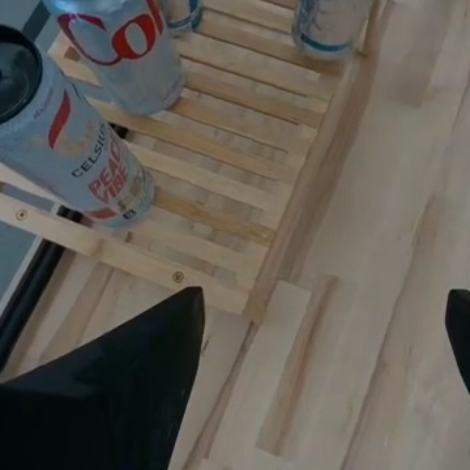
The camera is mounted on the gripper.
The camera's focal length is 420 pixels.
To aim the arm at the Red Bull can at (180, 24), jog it 11.2 cm to the left and 10.6 cm up.
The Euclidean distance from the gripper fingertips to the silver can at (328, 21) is 28.3 cm.
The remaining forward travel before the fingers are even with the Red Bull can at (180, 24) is 30.6 cm.
